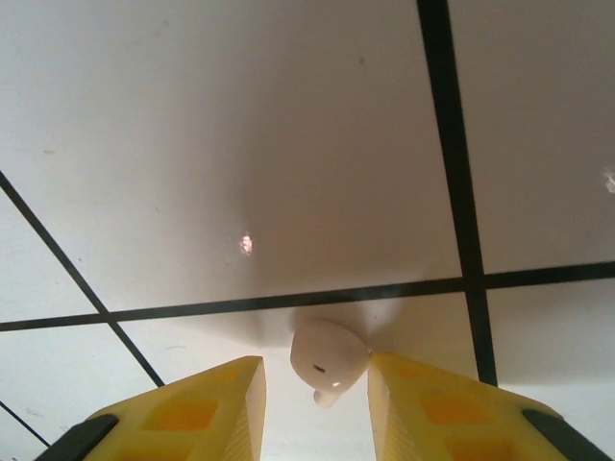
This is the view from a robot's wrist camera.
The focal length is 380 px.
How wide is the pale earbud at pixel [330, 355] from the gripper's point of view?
1.8cm.
